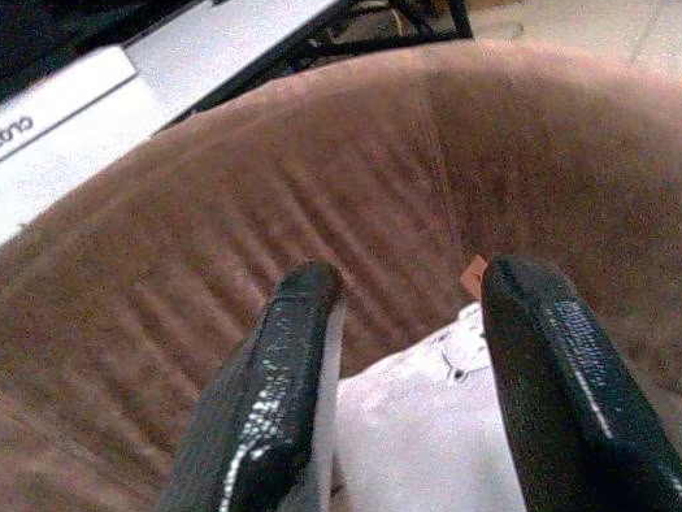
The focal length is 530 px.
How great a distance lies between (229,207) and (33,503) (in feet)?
0.899

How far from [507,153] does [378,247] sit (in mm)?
145

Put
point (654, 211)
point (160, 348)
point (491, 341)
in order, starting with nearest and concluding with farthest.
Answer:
point (491, 341), point (654, 211), point (160, 348)

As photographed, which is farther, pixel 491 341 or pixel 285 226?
pixel 285 226

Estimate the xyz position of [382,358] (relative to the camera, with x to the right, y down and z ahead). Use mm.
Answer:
(41, 101, 529)

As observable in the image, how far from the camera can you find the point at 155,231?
48.4cm

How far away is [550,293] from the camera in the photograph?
0.256ft

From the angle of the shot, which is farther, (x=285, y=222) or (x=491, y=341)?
(x=285, y=222)

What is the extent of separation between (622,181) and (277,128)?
307mm

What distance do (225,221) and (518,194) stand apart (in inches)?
10.43

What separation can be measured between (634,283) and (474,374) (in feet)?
0.518

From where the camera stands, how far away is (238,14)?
927 mm

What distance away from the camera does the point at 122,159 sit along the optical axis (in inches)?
20.92

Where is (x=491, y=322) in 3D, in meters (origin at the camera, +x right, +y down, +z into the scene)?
(0.026, 0.011, 0.090)

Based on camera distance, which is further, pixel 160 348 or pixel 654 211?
pixel 160 348

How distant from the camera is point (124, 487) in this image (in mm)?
457

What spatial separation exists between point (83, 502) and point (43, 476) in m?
0.037

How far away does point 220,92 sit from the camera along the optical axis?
0.638 metres

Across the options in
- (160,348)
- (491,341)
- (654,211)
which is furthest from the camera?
(160,348)

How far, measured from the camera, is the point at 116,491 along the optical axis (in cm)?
45.4

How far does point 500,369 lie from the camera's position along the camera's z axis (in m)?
0.085

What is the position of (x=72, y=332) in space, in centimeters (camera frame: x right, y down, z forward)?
(-22.4, 6.3, 45.8)

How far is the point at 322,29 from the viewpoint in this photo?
0.735 m
